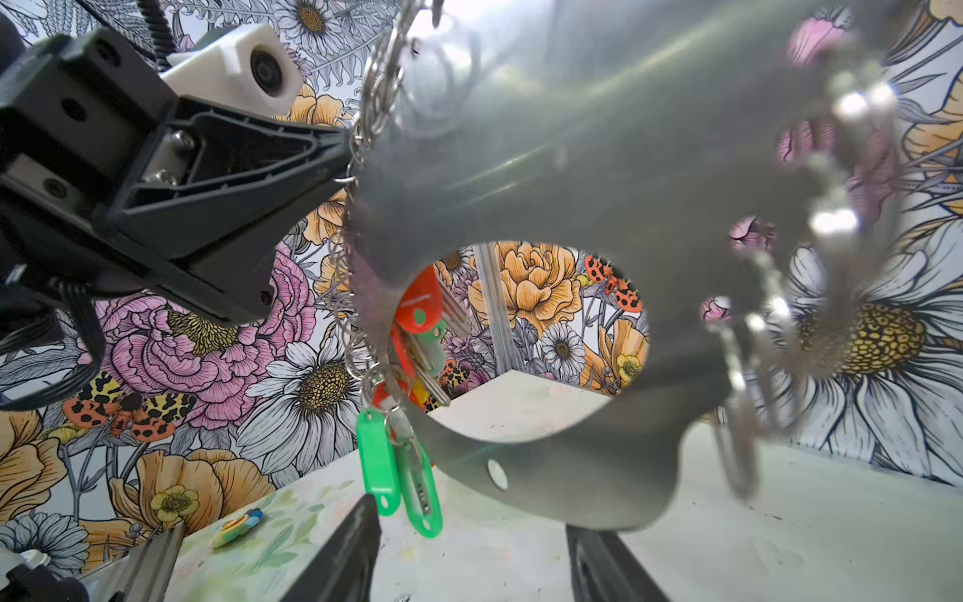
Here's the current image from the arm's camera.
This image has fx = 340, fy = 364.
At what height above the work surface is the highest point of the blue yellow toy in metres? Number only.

0.020

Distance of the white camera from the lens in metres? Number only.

0.177

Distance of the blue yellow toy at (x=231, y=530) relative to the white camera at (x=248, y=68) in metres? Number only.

0.580

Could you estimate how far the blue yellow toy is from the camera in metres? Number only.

0.501

